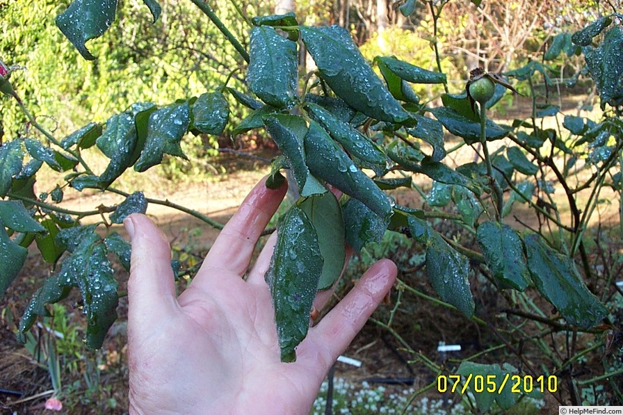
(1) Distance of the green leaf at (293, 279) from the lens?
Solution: around 44.9 cm
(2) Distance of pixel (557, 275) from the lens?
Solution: around 57.9 cm
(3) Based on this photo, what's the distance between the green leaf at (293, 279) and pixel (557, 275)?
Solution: around 21.6 cm
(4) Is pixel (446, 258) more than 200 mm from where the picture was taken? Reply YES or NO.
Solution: YES
